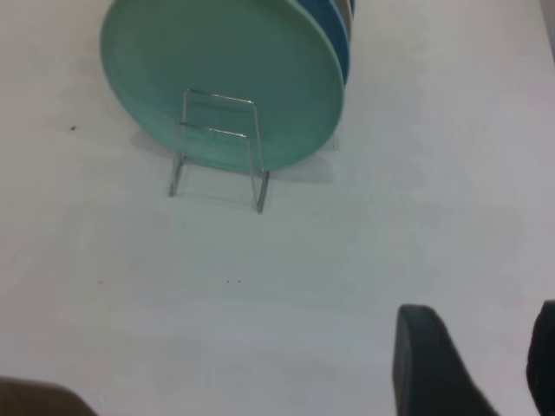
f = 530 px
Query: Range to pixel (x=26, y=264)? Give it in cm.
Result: ~44.8cm.
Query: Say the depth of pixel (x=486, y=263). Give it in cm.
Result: ~47.4cm.
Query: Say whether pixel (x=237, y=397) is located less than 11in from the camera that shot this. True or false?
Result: False.
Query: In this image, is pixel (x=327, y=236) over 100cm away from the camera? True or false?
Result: False.
